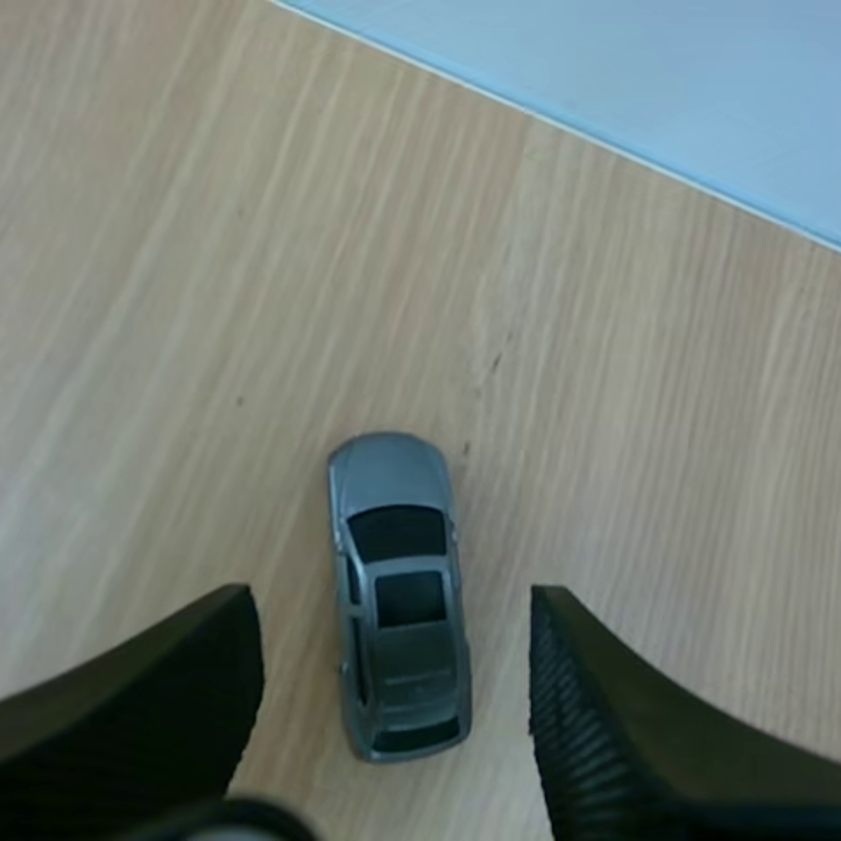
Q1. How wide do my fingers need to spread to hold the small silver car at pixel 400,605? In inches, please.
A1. 0.9 in

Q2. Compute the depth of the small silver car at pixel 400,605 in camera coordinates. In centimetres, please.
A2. 13.2 cm

